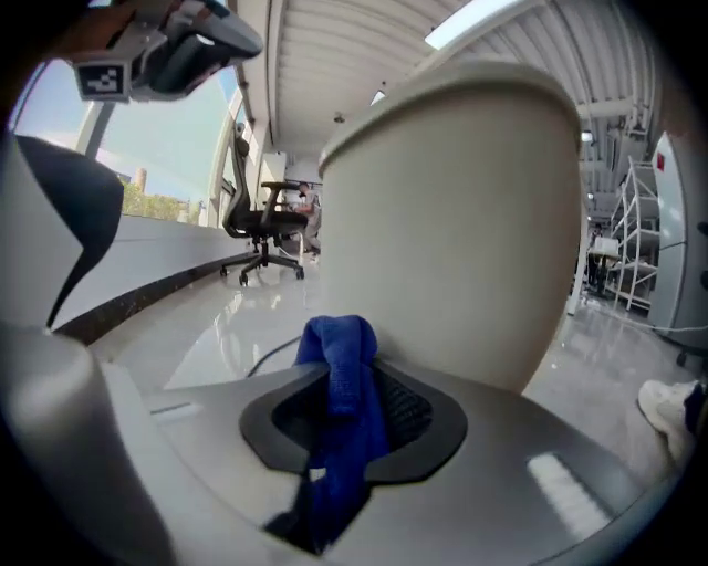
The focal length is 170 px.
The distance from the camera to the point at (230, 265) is 1.05 m.
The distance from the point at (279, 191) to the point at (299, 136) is 3.51 m.
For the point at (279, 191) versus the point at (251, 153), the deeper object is the point at (251, 153).
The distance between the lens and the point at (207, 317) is 0.46 m.
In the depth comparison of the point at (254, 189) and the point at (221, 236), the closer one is the point at (221, 236).
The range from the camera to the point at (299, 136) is 2.96 m.
